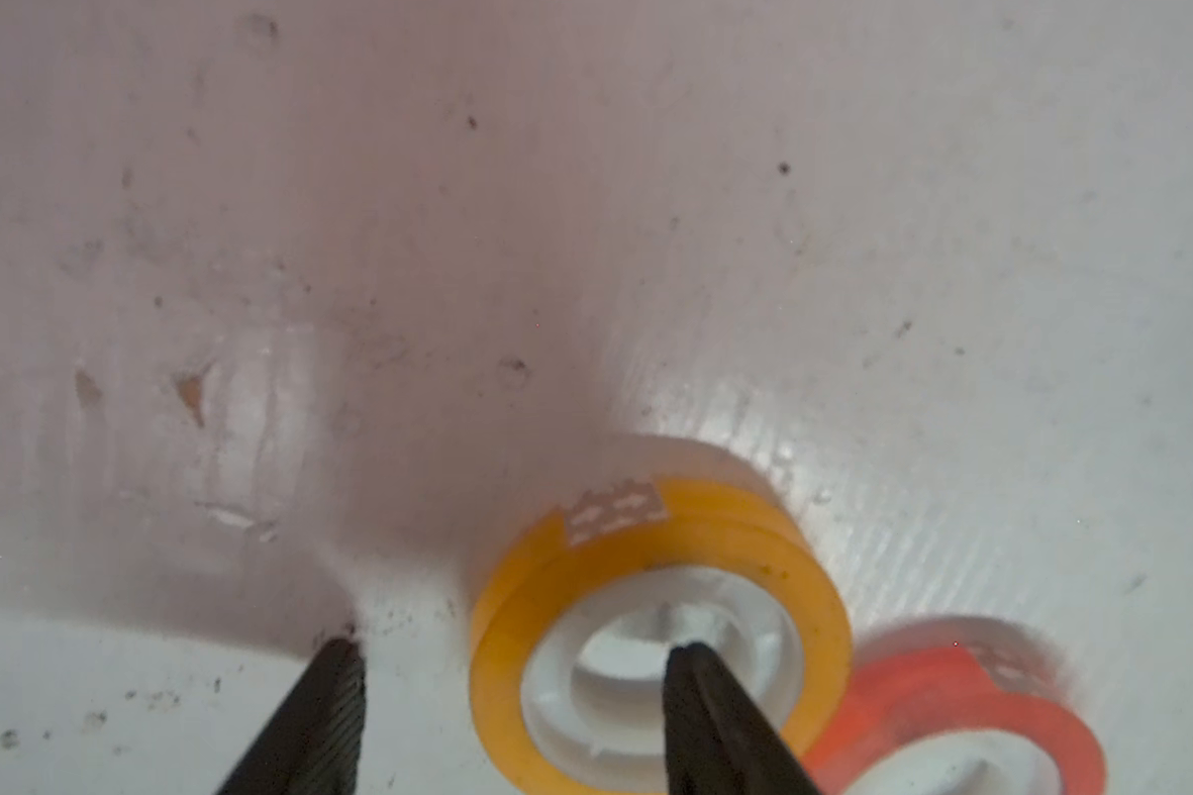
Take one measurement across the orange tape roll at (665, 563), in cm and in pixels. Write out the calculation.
True span ≈ 5.4 cm
Opposite edges: (478, 733), (813, 557)
Span in pixels = √((813 − 478)² + (733 − 557)²) = 378 px
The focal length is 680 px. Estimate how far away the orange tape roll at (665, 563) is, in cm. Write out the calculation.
Depth = focal length × true span / span in pixels = 680 × 5.4 / 378 = 9.7 cm
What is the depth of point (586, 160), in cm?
7.6
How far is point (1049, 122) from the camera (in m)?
0.08
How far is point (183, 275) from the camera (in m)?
0.08
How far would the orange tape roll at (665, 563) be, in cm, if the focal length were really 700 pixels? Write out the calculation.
Depth = focal length × true span / span in pixels = 700 × 5.4 / 378 = 10.0 cm
